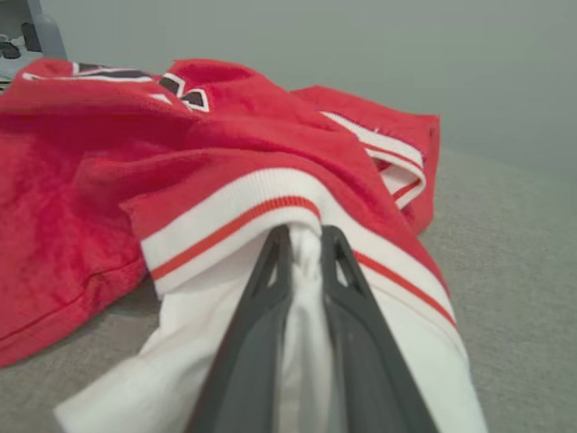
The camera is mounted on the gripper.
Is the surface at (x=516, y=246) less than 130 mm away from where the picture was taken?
No.
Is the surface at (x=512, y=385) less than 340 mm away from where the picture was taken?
Yes.
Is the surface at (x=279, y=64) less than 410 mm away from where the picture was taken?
No.
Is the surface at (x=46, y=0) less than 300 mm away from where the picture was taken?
No.
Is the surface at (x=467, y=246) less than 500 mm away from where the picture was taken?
Yes.
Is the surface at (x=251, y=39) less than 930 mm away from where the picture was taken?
Yes.
